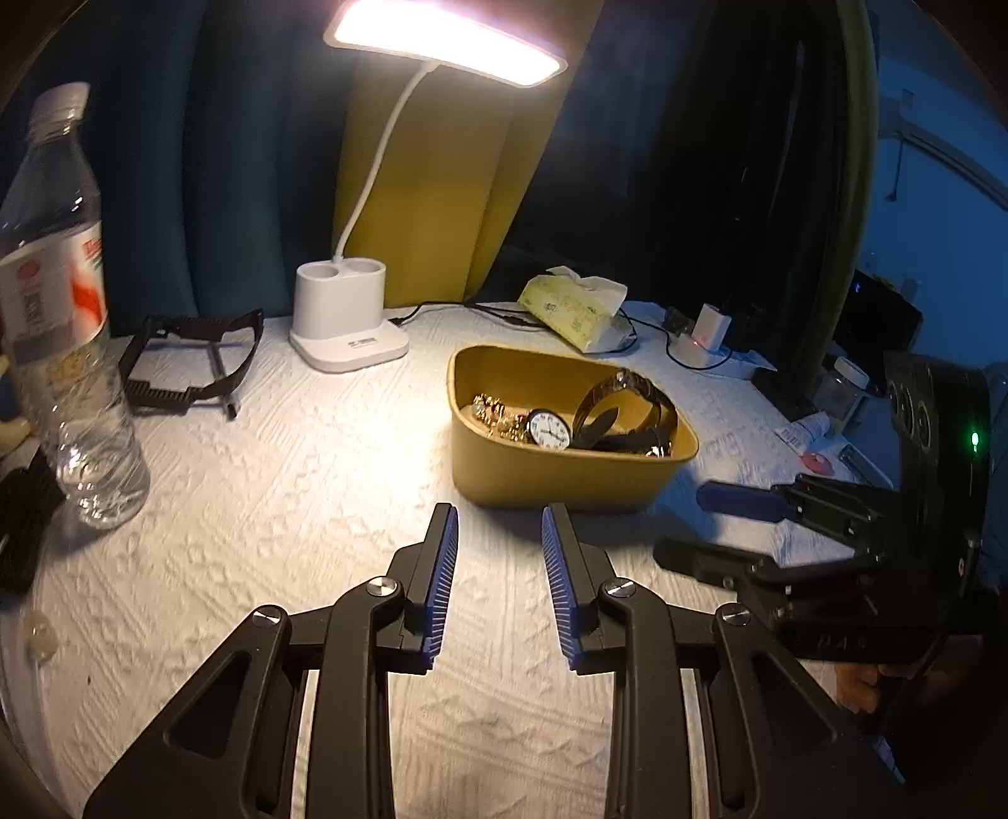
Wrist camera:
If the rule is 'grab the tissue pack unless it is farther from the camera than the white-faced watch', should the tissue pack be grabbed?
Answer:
no
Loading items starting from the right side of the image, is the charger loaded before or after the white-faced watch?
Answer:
before
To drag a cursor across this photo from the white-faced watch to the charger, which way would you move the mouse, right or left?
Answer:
right
